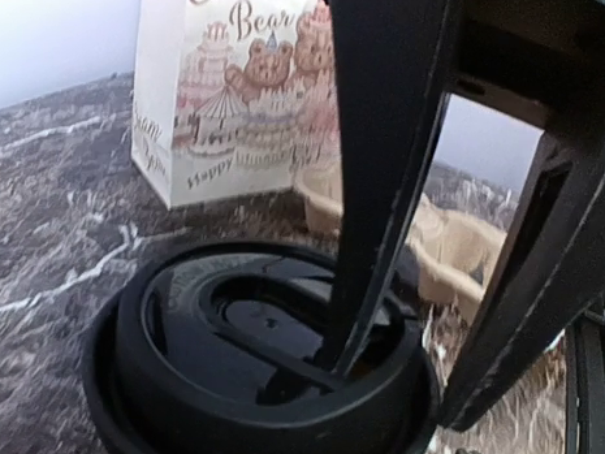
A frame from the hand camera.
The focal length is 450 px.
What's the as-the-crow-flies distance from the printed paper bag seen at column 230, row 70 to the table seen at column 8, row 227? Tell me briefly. Somewhere around 21.4cm.
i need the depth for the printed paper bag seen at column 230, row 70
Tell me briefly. Around 32.4cm.
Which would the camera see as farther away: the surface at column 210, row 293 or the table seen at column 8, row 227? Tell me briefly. The table seen at column 8, row 227 is the farther one.
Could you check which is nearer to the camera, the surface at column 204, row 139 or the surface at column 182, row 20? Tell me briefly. The surface at column 182, row 20 is the nearer one.
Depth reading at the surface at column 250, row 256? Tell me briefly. Maybe 11.0cm.
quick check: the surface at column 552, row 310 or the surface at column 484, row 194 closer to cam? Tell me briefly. The surface at column 552, row 310.
